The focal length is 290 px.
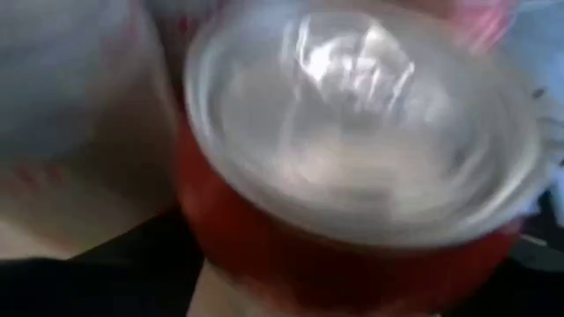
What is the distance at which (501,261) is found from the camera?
0.210 ft

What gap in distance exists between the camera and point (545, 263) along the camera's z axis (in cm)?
6.0

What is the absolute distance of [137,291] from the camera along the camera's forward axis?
60mm

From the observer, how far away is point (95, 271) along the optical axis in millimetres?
50

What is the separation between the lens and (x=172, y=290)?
0.07 metres

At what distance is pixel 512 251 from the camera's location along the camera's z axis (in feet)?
0.21
